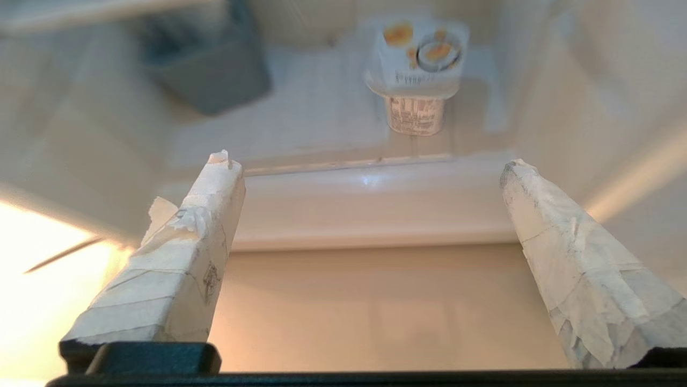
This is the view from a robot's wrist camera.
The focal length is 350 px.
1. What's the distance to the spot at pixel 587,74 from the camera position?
15.1 centimetres.
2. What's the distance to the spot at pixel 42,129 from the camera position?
22.0 centimetres.
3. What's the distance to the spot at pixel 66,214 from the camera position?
24.3 centimetres.
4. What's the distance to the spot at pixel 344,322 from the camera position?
29.3 centimetres.
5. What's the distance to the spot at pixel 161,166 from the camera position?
31.5 centimetres.
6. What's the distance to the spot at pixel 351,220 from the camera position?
27.3 centimetres.
